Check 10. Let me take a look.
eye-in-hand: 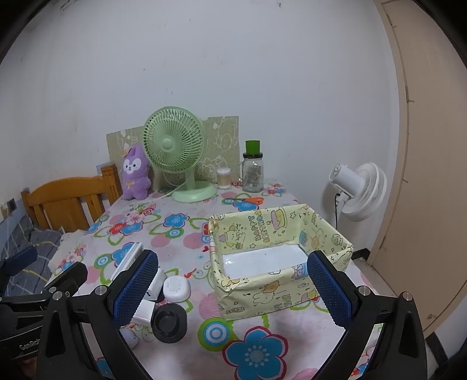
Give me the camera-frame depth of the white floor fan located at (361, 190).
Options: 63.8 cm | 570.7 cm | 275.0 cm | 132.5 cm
63.8 cm
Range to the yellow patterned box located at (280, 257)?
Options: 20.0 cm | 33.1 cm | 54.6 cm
33.1 cm
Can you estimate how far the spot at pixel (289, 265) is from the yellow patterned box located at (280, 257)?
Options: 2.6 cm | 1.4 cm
2.6 cm
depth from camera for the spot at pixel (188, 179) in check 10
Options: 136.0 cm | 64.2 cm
64.2 cm
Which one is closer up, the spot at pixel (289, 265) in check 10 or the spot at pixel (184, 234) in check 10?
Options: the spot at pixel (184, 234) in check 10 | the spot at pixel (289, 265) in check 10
the spot at pixel (289, 265) in check 10
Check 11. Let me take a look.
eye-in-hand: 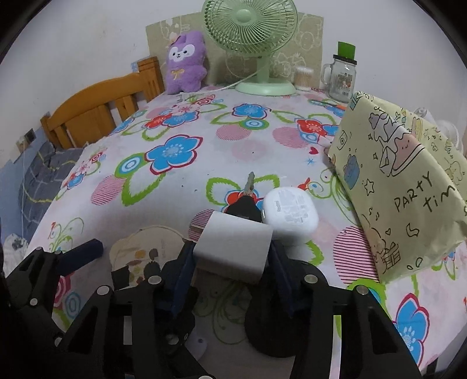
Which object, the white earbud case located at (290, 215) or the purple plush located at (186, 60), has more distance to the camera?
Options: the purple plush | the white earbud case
the purple plush
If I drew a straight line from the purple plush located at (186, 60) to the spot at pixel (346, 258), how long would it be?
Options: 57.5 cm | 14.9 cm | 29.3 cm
57.5 cm
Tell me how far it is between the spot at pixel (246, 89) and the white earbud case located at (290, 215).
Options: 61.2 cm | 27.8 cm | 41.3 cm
41.3 cm
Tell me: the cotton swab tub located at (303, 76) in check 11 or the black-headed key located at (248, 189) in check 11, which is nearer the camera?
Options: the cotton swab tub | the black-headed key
the black-headed key
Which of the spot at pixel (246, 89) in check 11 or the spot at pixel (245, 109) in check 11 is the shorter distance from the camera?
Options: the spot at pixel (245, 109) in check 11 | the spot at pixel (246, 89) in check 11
the spot at pixel (245, 109) in check 11
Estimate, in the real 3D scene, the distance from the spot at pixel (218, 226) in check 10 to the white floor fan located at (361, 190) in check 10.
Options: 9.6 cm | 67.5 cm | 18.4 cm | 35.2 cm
67.5 cm
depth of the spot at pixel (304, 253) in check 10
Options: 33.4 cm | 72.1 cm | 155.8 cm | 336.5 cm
33.4 cm
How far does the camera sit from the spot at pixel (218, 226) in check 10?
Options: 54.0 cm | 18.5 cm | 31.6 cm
31.6 cm
